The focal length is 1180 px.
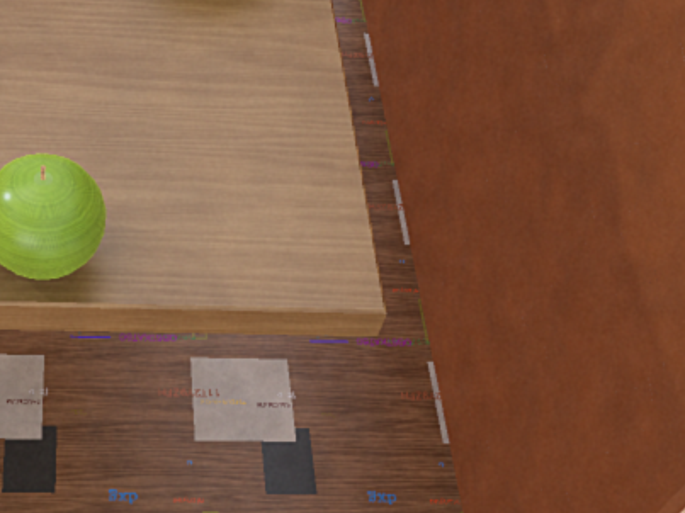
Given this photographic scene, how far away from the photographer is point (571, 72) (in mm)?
1190

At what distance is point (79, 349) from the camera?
4.847 ft

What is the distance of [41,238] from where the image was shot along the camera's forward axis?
0.65 m

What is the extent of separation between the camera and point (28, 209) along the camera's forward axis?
0.65 m

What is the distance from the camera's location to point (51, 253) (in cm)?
66.0

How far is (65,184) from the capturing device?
2.177 feet
